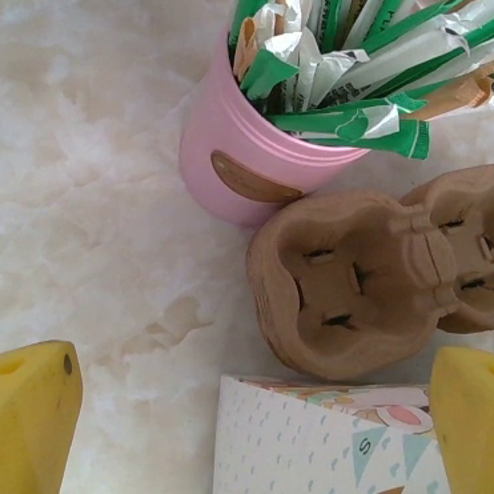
Should the end effector go left or right so it's aligned with the pink cup?
[1] left
[2] right
-> 1
Lateral shift needed to align the end effector with the brown pulp cup carrier?
[1] 9 centimeters right
[2] 9 centimeters left
-> 1
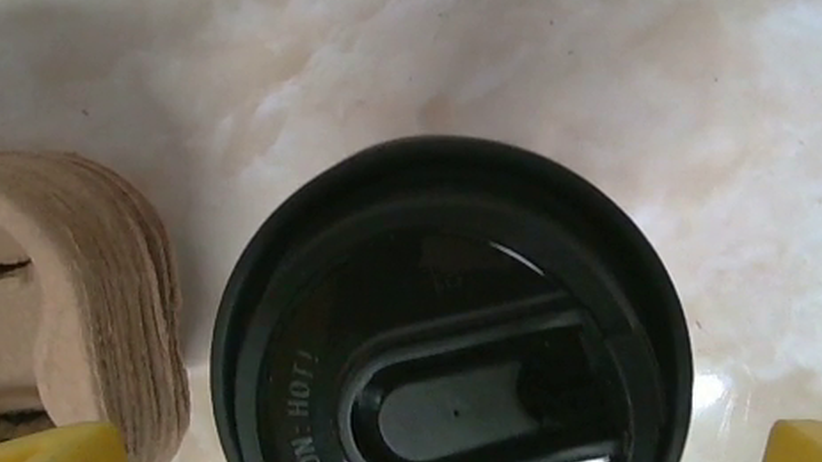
Should the end effector go left or right so it's aligned with the carrier seen at <15, 292>?
[1] left
[2] right
-> 1
